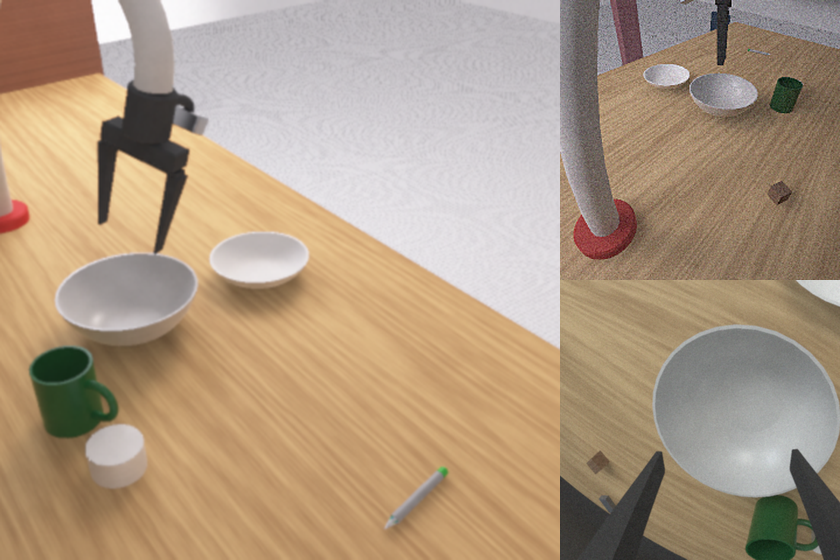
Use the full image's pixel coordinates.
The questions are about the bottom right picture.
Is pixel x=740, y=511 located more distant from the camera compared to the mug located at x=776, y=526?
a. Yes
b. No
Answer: a
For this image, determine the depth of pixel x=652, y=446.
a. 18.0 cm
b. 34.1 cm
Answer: b
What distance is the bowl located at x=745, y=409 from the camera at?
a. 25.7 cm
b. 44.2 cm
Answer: a
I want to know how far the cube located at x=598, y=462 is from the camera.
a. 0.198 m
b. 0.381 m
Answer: b
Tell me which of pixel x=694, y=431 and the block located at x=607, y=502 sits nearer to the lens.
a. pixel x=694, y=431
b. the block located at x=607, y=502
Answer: a
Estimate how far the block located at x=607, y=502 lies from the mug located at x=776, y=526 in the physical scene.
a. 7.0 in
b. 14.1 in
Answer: b
